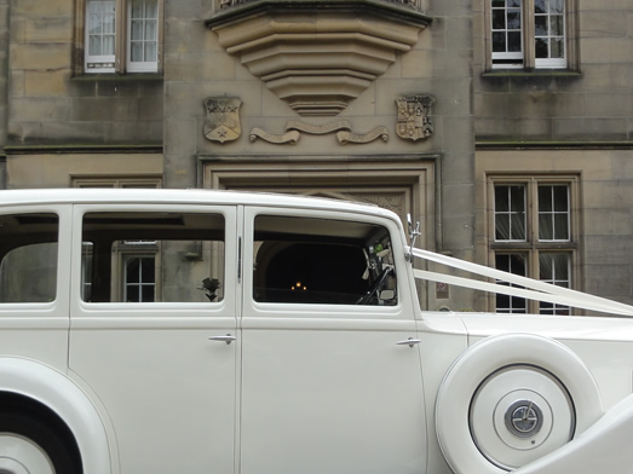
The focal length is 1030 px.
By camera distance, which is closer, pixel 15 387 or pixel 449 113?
pixel 15 387

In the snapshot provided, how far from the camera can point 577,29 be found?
12699 mm

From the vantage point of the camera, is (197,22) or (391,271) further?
(197,22)

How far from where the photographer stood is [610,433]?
5.16 metres

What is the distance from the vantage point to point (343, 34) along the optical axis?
10.8 metres

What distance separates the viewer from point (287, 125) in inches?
446

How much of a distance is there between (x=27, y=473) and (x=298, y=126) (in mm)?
6689

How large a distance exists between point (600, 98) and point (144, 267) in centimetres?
836

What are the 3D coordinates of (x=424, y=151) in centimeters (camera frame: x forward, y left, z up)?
(1116, -116, 92)

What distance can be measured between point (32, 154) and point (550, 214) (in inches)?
251

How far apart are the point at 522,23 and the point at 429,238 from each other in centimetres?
354

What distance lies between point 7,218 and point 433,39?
679 centimetres

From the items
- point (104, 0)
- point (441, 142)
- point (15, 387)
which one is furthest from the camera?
point (104, 0)

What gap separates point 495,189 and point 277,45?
3460 mm

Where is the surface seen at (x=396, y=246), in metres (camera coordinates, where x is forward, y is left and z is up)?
(5.64, -0.44, -0.05)

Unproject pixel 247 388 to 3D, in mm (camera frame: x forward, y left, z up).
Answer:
(5268, 353, -776)

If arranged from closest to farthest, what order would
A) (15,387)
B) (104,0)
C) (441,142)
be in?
(15,387)
(441,142)
(104,0)

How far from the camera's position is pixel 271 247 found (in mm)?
5585

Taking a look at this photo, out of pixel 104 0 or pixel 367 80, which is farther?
pixel 104 0

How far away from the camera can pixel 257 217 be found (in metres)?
5.53

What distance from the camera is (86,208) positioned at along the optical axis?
548cm

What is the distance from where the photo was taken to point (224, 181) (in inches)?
448

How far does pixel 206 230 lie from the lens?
558 centimetres
